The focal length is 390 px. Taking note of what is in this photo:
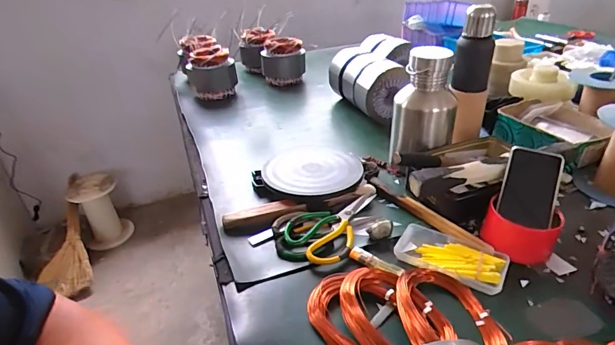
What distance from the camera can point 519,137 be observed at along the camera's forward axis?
34.69 inches

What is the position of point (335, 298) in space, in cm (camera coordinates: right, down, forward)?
(3.9, 17.6, 55.1)

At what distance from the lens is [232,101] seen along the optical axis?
4.161 feet

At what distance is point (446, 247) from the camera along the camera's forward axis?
0.614 m

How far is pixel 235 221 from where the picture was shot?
0.691 meters

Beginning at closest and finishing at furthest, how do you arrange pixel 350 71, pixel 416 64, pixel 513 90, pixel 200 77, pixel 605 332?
pixel 605 332 < pixel 416 64 < pixel 513 90 < pixel 350 71 < pixel 200 77

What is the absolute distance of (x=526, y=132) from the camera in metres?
0.869

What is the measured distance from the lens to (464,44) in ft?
2.743

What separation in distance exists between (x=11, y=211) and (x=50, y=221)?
0.178m

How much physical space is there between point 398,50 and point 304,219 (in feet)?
2.281

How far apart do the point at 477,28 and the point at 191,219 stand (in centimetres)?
162.7

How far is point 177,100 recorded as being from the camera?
1.306 m

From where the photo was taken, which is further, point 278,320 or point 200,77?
point 200,77

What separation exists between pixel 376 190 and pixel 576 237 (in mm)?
337

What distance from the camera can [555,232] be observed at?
0.582m

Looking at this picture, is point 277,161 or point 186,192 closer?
point 277,161

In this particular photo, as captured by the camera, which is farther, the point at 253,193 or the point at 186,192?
the point at 186,192

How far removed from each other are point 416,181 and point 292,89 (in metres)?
0.818

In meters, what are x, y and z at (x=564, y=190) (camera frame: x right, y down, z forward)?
(0.503, 0.036, 0.771)

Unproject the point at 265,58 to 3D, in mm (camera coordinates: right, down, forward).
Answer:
(-144, -389, 1343)

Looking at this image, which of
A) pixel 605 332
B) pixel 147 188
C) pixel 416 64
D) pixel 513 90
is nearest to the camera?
pixel 605 332

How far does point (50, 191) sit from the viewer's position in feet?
6.498

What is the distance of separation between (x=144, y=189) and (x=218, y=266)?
5.601ft
